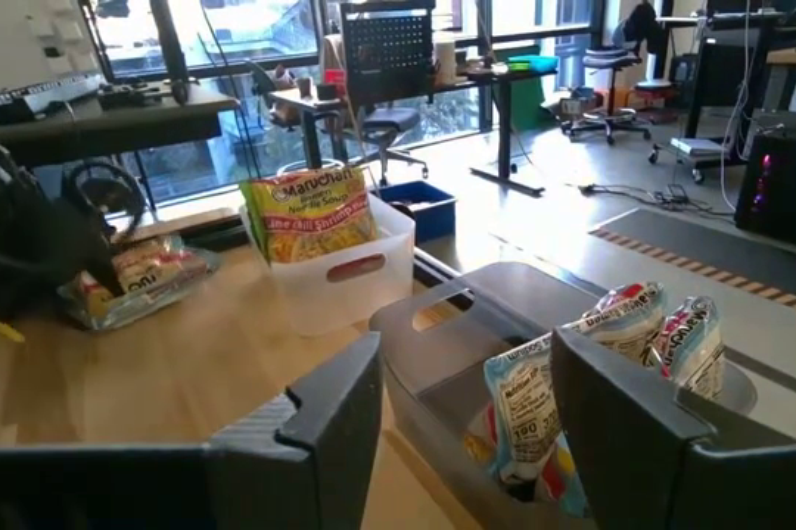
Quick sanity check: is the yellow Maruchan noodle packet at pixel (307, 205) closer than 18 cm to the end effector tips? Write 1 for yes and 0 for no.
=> 0
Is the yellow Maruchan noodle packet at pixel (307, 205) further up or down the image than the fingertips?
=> up
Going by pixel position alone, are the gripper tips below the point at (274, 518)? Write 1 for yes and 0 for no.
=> 0
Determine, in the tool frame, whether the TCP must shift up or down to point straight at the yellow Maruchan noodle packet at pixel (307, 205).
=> down
